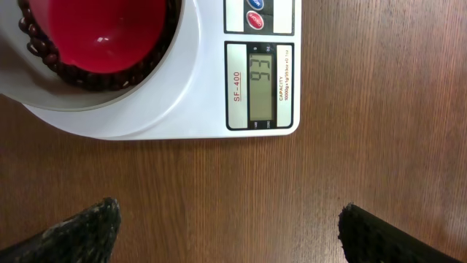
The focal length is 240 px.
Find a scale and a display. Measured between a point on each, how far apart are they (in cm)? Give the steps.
Scale: pixel (220, 92), depth ≈ 18.4 cm
Display: pixel (261, 109), depth ≈ 19.2 cm
Difference across the image ≈ 3.6 cm
Depth difference = 19.2 - 18.4 = 0.8 cm
Straight-line distance = sqrt(difference across the image^2 + depth difference^2) = sqrt(3.6^2 + 0.8^2) = 3.7 cm
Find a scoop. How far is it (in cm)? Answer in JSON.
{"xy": [107, 18], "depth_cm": 12.2}
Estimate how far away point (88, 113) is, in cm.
16.5
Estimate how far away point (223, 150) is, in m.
0.214
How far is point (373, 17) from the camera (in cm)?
20.7
